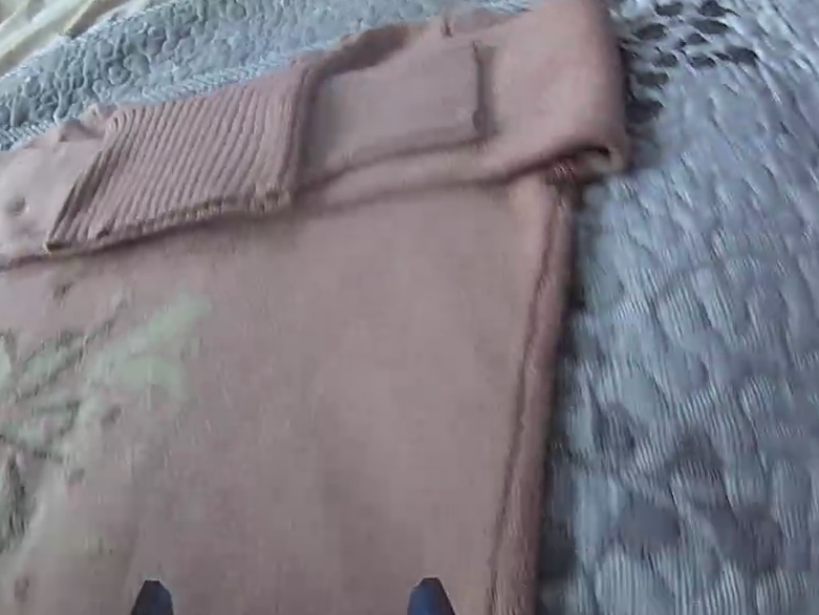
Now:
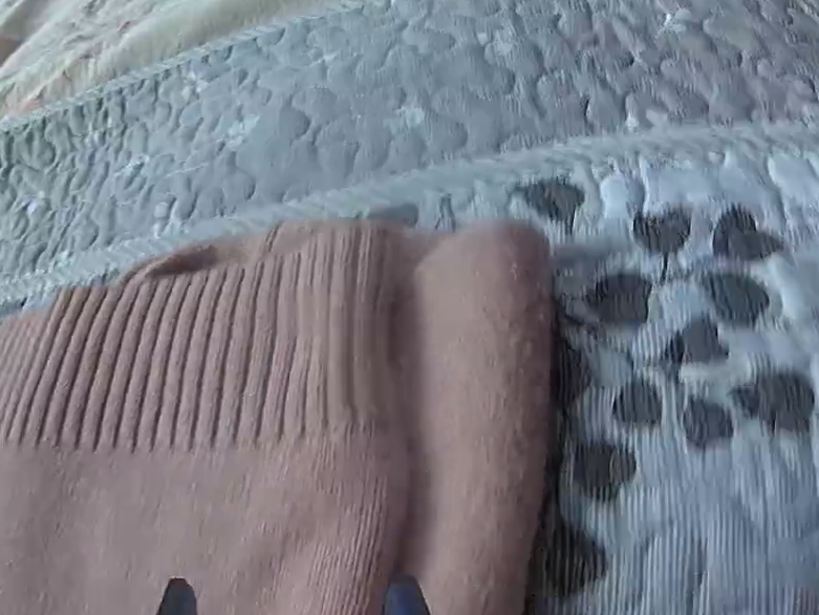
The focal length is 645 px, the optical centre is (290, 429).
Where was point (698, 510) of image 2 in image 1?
[705, 88]
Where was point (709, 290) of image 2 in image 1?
[696, 25]
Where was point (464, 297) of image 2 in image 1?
[569, 11]
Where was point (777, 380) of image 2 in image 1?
[736, 50]
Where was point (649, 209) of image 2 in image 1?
[662, 2]
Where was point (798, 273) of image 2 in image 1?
[743, 20]
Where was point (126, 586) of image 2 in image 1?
[375, 144]
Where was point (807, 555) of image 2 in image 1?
[768, 102]
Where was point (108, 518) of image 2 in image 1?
[358, 119]
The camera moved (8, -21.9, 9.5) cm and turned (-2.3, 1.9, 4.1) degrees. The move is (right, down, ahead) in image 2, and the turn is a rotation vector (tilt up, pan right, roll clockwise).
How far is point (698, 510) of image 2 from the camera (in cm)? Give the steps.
Same point in image 1: (705, 88)
Lens distortion: too large to triangulate
Estimated depth ~ 14.7 cm
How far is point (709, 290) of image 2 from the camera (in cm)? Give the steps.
Same point in image 1: (696, 25)
Lens distortion: too large to triangulate
Estimated depth ~ 16.7 cm
